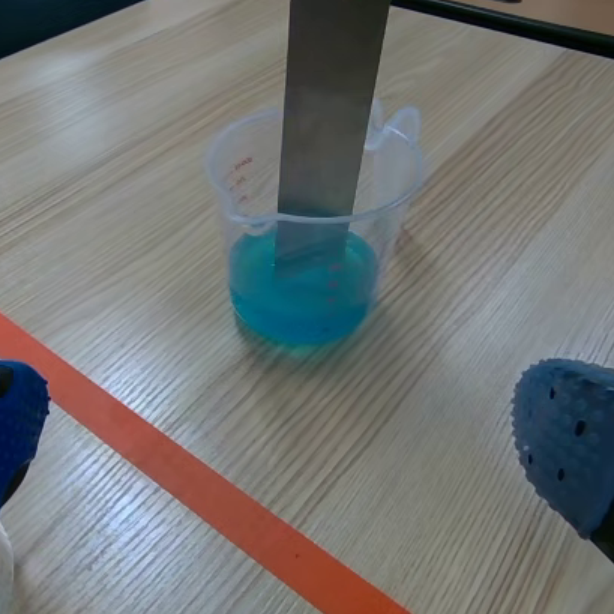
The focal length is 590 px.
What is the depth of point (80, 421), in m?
0.268
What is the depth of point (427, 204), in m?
0.367
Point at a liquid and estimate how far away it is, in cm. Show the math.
Location: (311, 305)
Edges: (230, 286), (376, 286)
Apparent size = 376 - 230 = 146 px
Real size ~ 6.8 cm
Distance = focal length * real size / apparent size = 590 * 6.8 / 146 = 27.5 cm
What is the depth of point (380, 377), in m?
0.280
